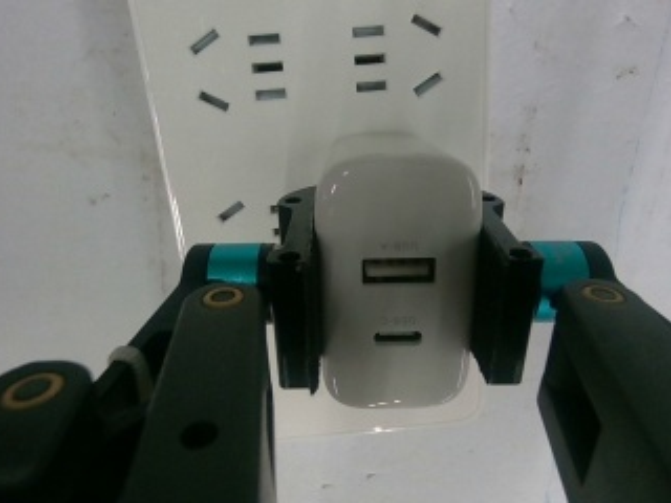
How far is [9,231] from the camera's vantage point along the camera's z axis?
0.154 m

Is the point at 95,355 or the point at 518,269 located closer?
the point at 518,269

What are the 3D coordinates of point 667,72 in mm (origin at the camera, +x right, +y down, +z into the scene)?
(107, -58, 142)

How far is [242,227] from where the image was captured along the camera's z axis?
12.5cm

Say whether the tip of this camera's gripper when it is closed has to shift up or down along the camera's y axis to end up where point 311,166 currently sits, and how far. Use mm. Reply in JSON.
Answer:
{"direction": "up", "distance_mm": 29}

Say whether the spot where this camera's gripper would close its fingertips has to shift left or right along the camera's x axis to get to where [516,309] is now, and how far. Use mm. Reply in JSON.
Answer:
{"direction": "right", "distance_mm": 17}

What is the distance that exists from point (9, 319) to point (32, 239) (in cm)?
3.3

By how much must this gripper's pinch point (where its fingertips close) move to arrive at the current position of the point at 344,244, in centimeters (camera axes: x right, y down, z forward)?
(-1.1, -0.8, -3.5)

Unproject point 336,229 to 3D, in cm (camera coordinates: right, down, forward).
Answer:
(0.0, -0.4, 7.8)

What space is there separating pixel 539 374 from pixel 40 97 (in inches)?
7.81

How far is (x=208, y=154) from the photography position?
0.119 metres

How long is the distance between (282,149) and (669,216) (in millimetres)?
140

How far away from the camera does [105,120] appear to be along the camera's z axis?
0.144 meters

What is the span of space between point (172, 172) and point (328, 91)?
0.149 ft

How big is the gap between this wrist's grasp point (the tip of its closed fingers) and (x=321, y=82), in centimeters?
5.1

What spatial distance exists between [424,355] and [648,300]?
0.450ft

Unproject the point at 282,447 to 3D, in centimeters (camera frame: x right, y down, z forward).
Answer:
(-2.1, 7.9, 18.5)

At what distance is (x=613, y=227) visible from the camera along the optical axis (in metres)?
0.159

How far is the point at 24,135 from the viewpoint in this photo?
145 millimetres

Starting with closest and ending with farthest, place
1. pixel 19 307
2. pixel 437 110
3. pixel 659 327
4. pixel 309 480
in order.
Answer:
pixel 659 327
pixel 437 110
pixel 19 307
pixel 309 480

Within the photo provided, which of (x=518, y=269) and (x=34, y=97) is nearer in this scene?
(x=518, y=269)

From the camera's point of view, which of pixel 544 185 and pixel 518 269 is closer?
pixel 518 269

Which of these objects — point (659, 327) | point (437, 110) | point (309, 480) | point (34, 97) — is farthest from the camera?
point (309, 480)

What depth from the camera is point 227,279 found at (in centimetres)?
7.6

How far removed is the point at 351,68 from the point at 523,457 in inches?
6.75

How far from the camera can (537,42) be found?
0.139 meters

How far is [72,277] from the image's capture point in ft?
0.525
